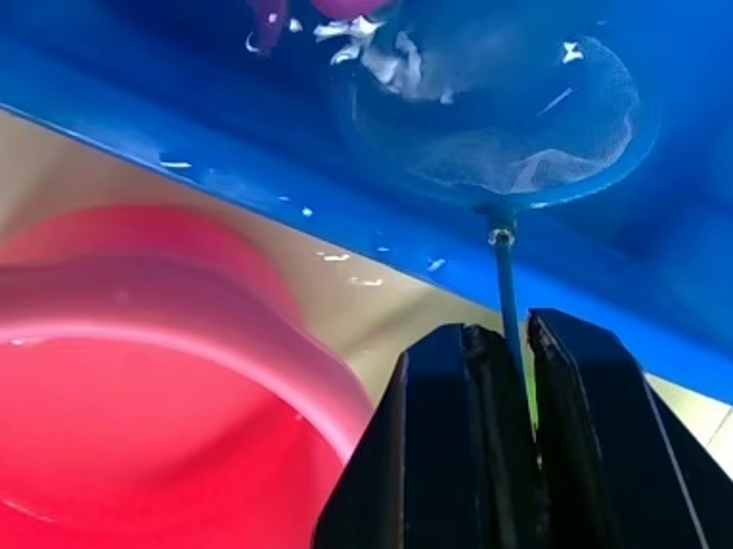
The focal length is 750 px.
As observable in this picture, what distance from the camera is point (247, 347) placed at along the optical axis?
0.386 feet

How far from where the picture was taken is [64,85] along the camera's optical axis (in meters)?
0.12

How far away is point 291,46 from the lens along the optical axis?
0.17 m

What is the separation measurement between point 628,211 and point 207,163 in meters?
0.12

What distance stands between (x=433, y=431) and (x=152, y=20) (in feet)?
0.43

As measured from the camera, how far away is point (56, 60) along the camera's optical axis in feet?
0.38

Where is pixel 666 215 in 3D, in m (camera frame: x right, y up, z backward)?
(0.085, 0.017, -0.203)

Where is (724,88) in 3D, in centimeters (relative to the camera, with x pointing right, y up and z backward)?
(10.0, 5.2, -19.8)

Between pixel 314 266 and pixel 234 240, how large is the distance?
0.02 meters

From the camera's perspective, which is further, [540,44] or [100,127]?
[540,44]

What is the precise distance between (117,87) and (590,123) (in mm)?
110

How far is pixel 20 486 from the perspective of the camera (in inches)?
7.95

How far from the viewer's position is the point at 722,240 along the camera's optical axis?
0.632 feet

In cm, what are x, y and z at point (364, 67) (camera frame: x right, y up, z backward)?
(0.0, 4.7, -17.3)

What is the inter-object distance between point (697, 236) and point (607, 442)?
0.507ft

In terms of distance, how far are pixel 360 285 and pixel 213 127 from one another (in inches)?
3.60

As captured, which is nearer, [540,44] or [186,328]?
[186,328]

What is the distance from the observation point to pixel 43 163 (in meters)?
0.19

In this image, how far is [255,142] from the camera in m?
0.13

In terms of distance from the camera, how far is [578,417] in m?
0.07
